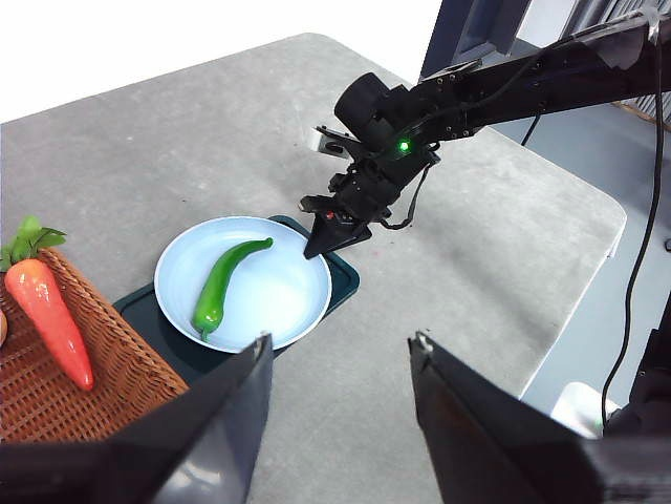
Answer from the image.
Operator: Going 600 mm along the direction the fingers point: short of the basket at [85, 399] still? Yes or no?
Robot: no
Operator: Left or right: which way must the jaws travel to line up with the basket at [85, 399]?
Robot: left
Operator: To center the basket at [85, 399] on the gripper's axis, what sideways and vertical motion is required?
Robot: left 244 mm, then down 217 mm
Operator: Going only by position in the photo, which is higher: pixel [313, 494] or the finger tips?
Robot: the finger tips
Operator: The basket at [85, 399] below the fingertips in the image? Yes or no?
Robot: yes
